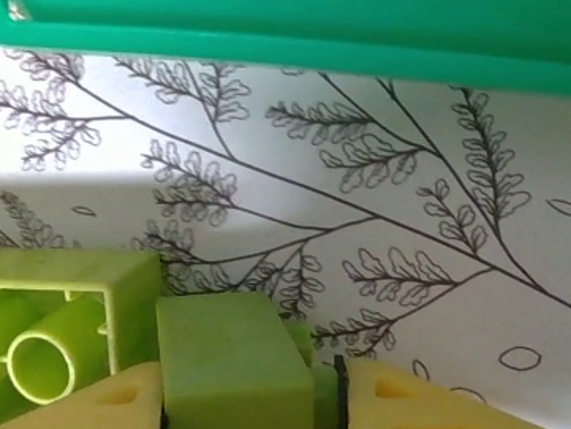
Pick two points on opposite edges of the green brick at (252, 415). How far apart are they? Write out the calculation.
Actual size ≈ 1.8 cm
Opposite edges: (169, 421), (313, 412)
Apparent size = √((313 - 169)² + (421 - 412)²) = 144 px
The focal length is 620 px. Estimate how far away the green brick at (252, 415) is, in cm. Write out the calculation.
Distance from the camera = focal length × actual size / apparent size = 620 × 1.8 / 144 = 7.8 cm
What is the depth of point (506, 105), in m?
0.097
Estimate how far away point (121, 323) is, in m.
0.100
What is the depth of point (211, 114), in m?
0.111
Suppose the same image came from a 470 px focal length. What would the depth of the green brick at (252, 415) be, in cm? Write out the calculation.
Distance from the camera = focal length × actual size / apparent size = 470 × 1.8 / 144 = 5.9 cm
